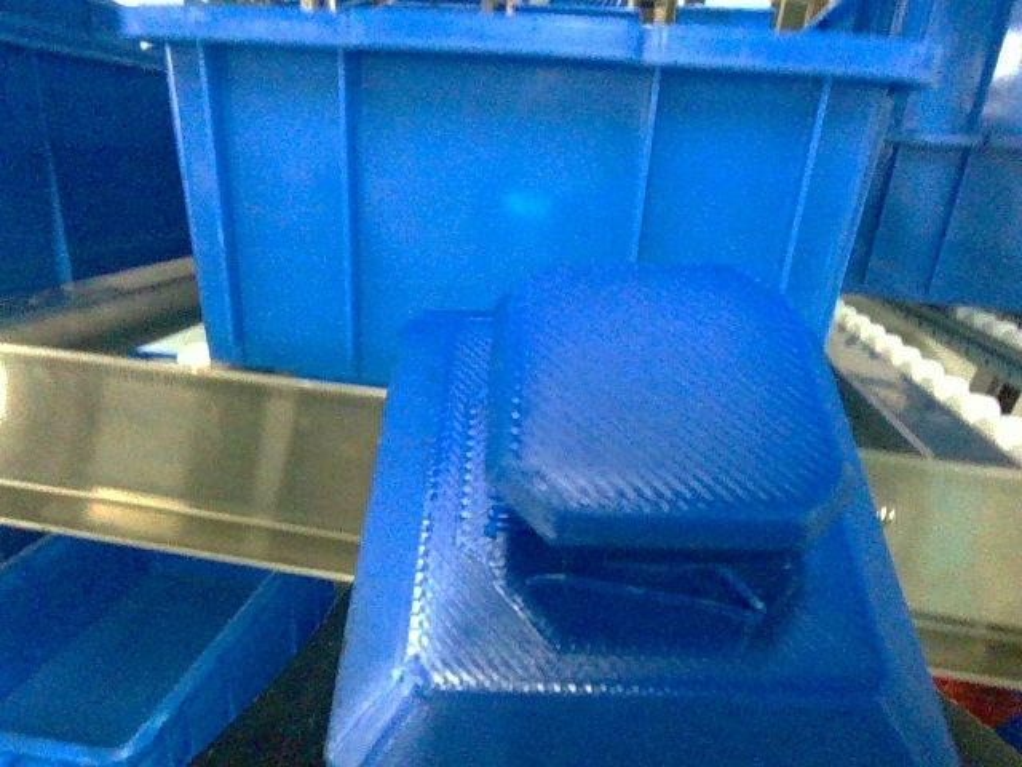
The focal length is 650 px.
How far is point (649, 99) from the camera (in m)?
0.262
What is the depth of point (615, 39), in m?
0.247
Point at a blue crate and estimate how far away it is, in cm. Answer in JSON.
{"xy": [942, 222], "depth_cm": 67.0}
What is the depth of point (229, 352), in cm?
32.8
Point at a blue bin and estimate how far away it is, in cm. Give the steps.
Position in the image: (392, 163)
Opposite edges: (187, 193), (863, 198)
Size in the image = sqrt((863 - 187)^2 + (198 - 193)^2) = 676 px
Physical size ≈ 30.1 cm
Distance from the camera = focal length * physical size / size in the image = 650 * 30.1 / 676 = 28.9 cm
